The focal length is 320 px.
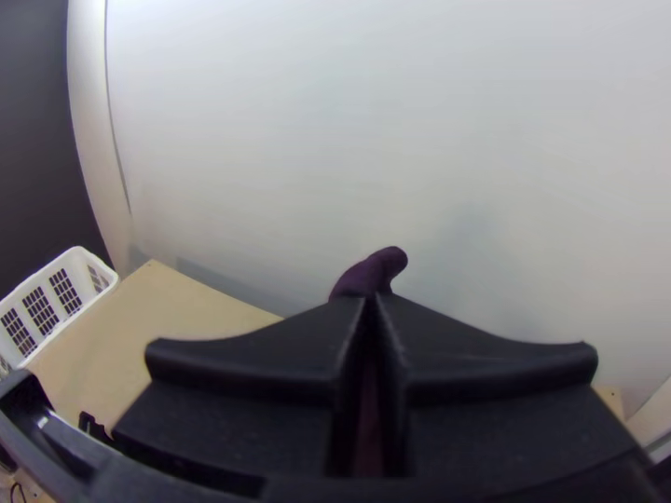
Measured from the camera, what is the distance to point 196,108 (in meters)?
0.66

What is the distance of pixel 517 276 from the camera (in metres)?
0.52

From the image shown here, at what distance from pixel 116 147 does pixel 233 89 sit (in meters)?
0.69

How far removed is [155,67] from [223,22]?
0.29 meters

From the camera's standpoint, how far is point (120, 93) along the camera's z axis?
2.586 ft

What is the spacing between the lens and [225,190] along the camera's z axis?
74.0cm

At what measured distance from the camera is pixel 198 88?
63.0 cm

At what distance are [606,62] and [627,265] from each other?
36.6 centimetres

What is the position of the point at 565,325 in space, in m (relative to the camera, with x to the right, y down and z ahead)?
(0.464, 0.170, 0.525)

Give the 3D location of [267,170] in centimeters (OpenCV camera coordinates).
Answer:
(-14.5, -16.7, 65.3)

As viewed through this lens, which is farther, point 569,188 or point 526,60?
point 569,188

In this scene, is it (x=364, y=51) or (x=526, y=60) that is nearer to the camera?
(x=526, y=60)

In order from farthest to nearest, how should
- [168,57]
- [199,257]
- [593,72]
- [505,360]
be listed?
[199,257], [168,57], [593,72], [505,360]

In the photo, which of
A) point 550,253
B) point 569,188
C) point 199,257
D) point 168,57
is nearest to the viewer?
point 569,188

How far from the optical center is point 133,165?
909mm

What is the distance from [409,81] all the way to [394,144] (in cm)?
11.1

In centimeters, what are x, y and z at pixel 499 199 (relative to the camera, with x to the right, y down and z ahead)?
(26.8, -8.1, 47.1)

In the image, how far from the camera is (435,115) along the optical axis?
44.9cm

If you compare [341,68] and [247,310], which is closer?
[341,68]

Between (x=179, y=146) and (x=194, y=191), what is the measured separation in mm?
128

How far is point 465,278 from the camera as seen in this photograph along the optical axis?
57.4cm

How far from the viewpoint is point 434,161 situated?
0.49m

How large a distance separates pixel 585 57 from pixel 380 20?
1.073 ft
